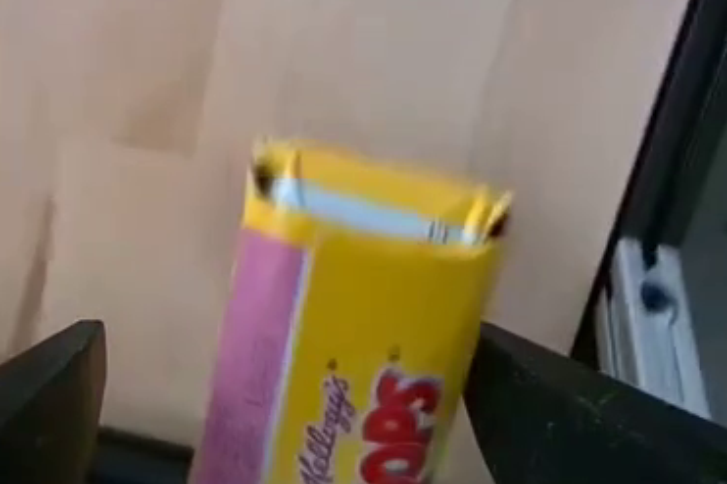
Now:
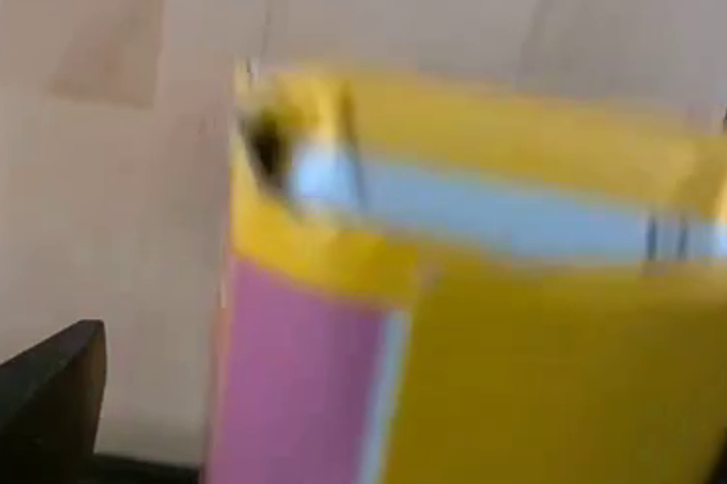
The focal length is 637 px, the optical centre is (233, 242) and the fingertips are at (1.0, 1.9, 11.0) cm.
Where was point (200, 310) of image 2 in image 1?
[210, 313]
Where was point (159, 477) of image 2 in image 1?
[172, 454]
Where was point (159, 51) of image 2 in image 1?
[200, 118]
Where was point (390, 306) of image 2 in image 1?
[306, 248]
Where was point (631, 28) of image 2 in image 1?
[551, 121]
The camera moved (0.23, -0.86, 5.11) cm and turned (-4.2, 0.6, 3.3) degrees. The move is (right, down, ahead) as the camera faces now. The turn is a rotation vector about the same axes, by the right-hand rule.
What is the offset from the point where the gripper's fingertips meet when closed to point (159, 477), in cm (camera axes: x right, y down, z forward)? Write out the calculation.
Same point in image 1: (172, 454)
Lens distortion: small
Corrected for the turn = (172, 454) rotated by (4.2, -0.6, -3.3) degrees = (177, 407)
Parallax in y = 407 - 477 = -70 px
Pixels from centre = 407 - 242 = 165 px
Depth = (focal length * move down - pixels from centre * move ahead) / parallax = (637 * (-0.86) - 165 * 5.11) / (-70) = (-547.82 - 843.15) / (-70) = -1390.97 / (-70) = 19.9 cm
Right of the camera = (x - centre x) * depth / focal length = (159 - 233) * 19.9 / 637 = -2.3 cm
Down from the camera = (y - centre y) * depth / focal length = (477 - 242) * 19.9 / 637 = 7.3 cm
Offset = (right, down, depth) - fingertips = (-2.3, 7.3, 19.9) - (1.0, 1.9, 11.0) = (-3.3, 5.4, 8.9) cm
Between the fingers? no
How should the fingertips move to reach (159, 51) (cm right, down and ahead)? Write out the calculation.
Same point in image 1: (200, 118)
Lens distortion: small
Corrected for the turn = (200, 118) rotated by (4.2, -0.6, -3.3) degrees = (184, 71)
Parallax in x = 184 - 159 = 25 px
Pixels from centre = 184 - 233 = -49 px
Depth = (focal length * move right - pixels from centre * move ahead) / parallax = (637 * 0.23 - (-49) * 5.11) / 25 = (146.51 - (-250.39)) / 25 = 396.9 / 25 = 15.9 cm
Right of the camera = (x - centre x) * depth / focal length = (159 - 233) * 15.9 / 637 = -1.8 cm
Down from the camera = (y - centre y) * depth / focal length = (51 - 242) * 15.9 / 637 = -4.8 cm
Offset = (right, down, depth) - fingertips = (-1.8, -4.8, 15.9) - (1.0, 1.9, 11.0) = (-2.8, -6.7, 4.9) cm
Between the fingers? no
